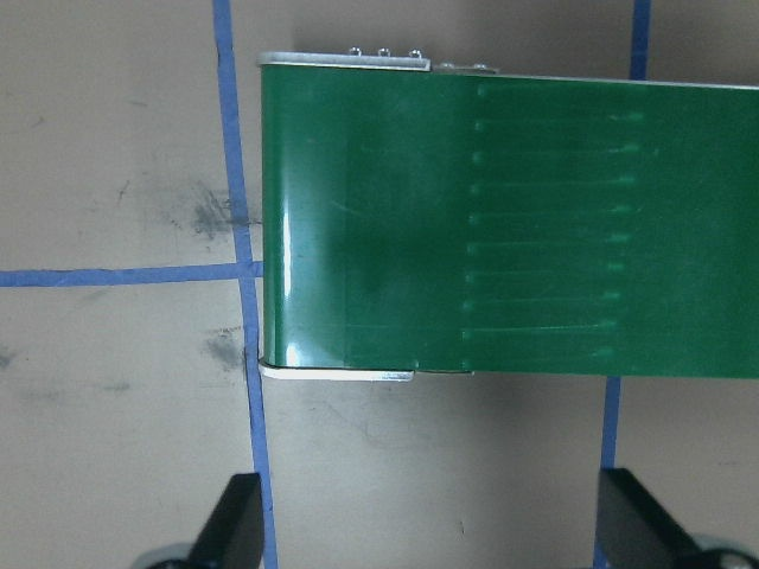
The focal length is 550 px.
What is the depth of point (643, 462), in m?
0.387
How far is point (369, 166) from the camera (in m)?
0.269
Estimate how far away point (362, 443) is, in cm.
37.9
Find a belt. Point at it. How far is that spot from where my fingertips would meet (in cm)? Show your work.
Where the fingertips would meet: pixel (425, 483), depth ≈ 16.0 cm
Belt: pixel (510, 213), depth ≈ 27.6 cm
Ahead = object depth − fingertip depth = 27.6 − 16.0 = 11.6 cm
Right of the fingertips ≈ 5.1 cm
Down from the fingertips ≈ -9.4 cm
Straight-line distance = √(ahead² + right² + down²) = √(11.6² + 5.1² + (-9.4)²) = 15.8 cm
